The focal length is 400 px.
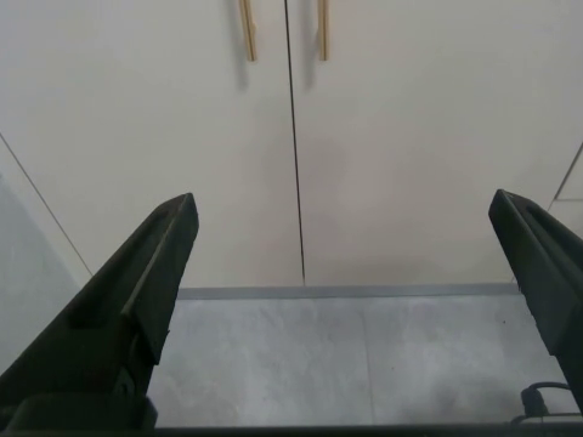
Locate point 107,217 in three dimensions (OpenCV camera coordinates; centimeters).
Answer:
(-29.7, -0.1, 65.6)

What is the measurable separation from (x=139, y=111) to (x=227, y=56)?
0.143 meters

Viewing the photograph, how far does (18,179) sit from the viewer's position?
2.006 ft

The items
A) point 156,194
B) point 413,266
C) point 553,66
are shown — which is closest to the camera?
point 553,66

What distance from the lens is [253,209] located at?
2.057ft

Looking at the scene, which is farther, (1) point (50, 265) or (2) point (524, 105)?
(1) point (50, 265)

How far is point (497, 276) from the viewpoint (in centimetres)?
72.3

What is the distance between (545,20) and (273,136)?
344 millimetres

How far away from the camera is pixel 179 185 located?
60.1 centimetres

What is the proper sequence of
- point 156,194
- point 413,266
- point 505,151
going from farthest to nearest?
point 413,266, point 156,194, point 505,151

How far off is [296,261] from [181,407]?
1.118ft

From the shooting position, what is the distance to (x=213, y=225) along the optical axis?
25.83 inches

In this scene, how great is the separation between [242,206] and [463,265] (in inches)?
16.26

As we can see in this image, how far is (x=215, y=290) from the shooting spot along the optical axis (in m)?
0.876

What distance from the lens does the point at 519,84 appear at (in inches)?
18.40

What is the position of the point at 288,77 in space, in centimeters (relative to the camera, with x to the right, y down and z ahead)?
(-0.4, -17.0, 47.8)

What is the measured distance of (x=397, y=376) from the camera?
2.407 feet

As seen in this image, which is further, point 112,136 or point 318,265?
point 318,265

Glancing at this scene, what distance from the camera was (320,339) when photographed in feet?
2.632

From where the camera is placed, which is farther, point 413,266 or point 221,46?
point 413,266

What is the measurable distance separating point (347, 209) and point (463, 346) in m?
0.400

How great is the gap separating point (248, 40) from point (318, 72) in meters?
0.088

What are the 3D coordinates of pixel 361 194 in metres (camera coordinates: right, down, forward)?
(0.106, -0.036, 0.599)
